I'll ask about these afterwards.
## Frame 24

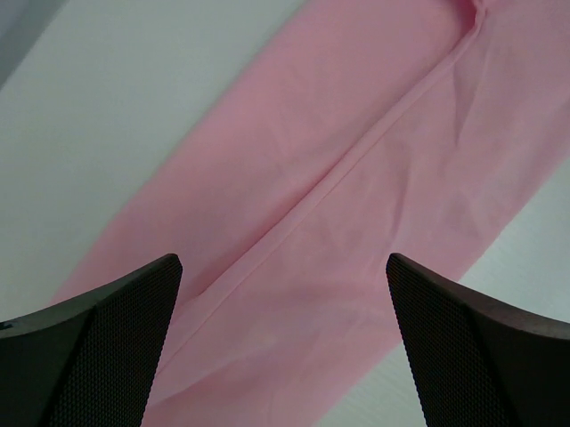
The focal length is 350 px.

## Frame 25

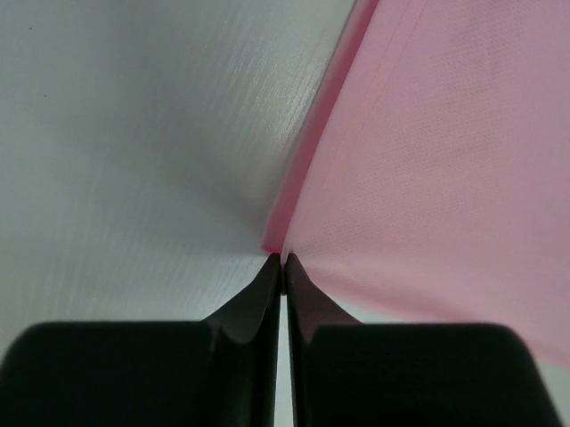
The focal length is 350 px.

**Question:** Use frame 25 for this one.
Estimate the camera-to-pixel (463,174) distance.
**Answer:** around 14.4 centimetres

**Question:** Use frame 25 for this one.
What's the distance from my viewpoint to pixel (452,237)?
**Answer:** around 15.7 centimetres

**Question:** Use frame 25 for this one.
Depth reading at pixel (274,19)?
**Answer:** around 11.1 centimetres

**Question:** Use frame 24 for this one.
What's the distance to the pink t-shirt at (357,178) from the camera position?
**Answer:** around 22.8 centimetres

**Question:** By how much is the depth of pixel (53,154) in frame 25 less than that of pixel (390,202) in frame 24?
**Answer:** 10.9 centimetres

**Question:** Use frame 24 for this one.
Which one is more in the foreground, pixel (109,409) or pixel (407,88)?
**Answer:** pixel (109,409)

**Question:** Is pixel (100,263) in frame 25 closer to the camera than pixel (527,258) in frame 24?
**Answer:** yes

